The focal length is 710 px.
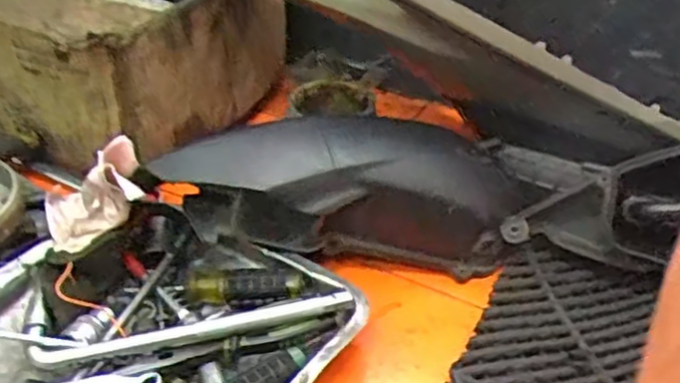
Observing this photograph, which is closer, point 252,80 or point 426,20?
point 426,20

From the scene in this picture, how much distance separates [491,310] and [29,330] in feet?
1.262

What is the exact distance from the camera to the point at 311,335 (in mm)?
577

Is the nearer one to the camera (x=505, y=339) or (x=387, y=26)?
(x=505, y=339)

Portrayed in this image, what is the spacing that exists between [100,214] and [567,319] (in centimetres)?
42.9

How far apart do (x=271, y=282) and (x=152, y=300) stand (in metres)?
0.109

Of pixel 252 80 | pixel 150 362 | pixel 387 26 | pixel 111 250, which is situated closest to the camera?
pixel 150 362

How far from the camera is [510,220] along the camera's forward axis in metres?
0.650

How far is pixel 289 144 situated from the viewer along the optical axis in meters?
0.671

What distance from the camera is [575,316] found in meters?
0.636

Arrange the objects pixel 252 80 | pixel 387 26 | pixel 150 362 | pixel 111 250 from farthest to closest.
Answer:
pixel 252 80 > pixel 387 26 > pixel 111 250 > pixel 150 362

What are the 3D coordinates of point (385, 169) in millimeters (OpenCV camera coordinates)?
(42, -21, 653)

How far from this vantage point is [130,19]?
0.766 meters

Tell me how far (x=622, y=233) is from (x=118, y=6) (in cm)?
57.1

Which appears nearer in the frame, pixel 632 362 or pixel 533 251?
pixel 632 362

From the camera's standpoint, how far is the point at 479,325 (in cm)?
61.0

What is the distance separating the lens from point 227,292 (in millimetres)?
623

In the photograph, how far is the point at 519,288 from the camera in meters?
0.650

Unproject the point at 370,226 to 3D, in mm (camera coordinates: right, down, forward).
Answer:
(28, 32, 651)

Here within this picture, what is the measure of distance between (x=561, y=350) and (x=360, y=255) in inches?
7.64

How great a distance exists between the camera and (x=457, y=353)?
1.985 ft

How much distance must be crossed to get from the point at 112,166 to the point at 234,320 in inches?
6.55

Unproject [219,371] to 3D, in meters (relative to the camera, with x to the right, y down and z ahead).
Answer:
(-0.094, 0.140, 0.555)
